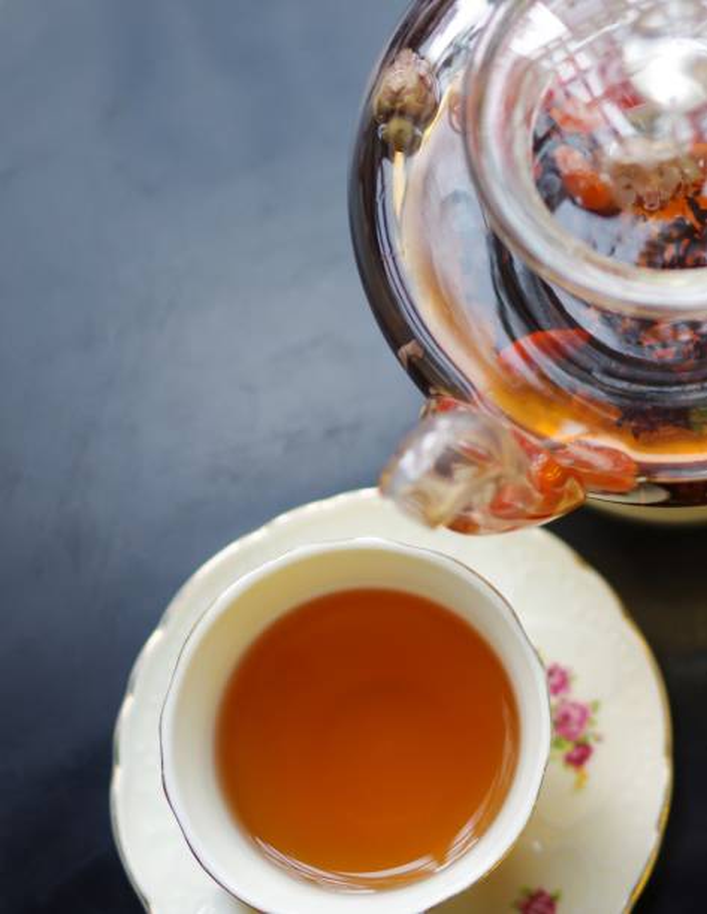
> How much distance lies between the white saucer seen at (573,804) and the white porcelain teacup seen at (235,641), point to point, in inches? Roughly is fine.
4 inches
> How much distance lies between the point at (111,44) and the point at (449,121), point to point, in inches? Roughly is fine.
6 inches
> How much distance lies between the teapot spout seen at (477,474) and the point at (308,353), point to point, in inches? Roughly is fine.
5 inches
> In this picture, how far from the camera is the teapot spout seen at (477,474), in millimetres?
401 millimetres
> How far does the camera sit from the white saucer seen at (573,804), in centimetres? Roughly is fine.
48 centimetres
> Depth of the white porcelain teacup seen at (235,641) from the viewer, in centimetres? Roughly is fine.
46 centimetres
